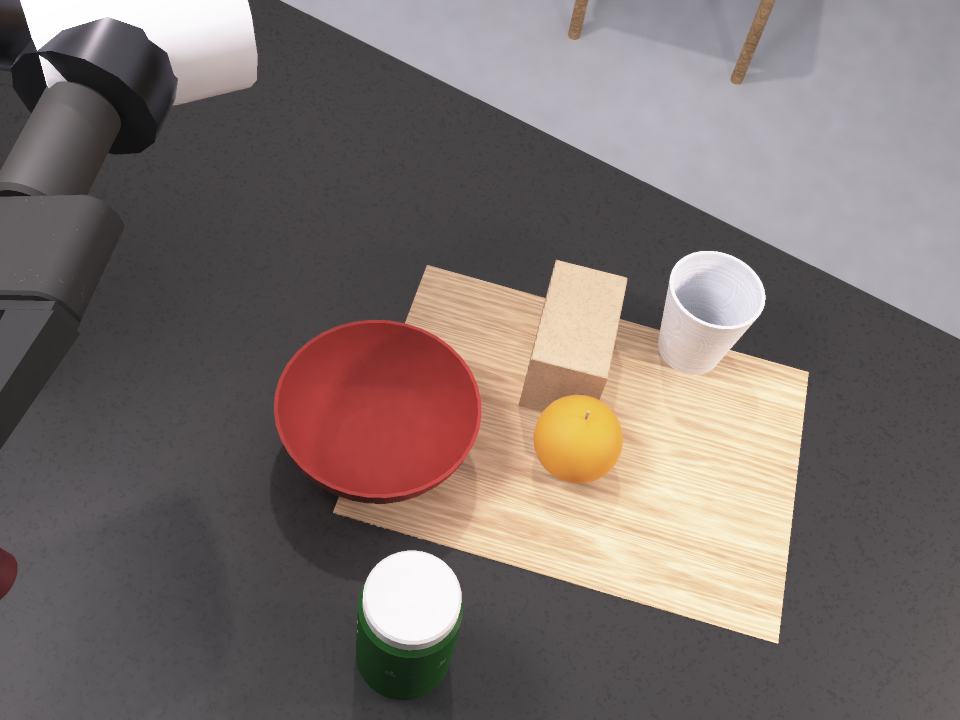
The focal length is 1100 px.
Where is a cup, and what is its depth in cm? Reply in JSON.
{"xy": [712, 301], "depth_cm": 99.5}
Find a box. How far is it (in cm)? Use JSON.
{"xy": [574, 336], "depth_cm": 90.9}
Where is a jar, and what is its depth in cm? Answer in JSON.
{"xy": [407, 624], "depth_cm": 71.4}
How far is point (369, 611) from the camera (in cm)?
71.6
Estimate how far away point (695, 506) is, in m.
0.920
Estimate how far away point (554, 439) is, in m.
0.876
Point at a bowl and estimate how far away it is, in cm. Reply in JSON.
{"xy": [377, 411], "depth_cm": 93.2}
